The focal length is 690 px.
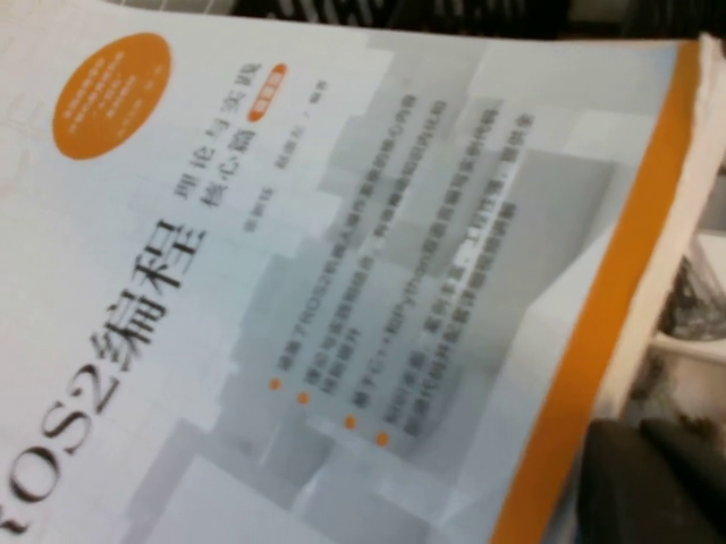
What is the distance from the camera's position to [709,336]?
0.135m

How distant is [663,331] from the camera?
139 mm

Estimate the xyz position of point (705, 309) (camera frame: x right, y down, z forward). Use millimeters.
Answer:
(68, 5, 137)

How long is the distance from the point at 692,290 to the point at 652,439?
0.046 meters

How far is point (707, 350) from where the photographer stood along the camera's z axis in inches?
5.30

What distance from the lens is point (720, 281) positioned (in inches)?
5.41

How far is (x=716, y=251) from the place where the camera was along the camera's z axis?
0.140 m

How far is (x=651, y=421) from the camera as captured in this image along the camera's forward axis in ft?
0.383

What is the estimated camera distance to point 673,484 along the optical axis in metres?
0.093

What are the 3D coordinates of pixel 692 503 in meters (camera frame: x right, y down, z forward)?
(0.043, 0.028, 0.090)

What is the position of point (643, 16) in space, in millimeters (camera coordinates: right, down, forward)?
(90, -86, 221)

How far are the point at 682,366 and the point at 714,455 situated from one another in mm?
39

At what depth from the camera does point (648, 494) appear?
90 mm

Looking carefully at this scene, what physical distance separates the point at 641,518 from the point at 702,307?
0.221 ft

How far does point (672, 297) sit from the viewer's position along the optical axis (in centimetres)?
14.1
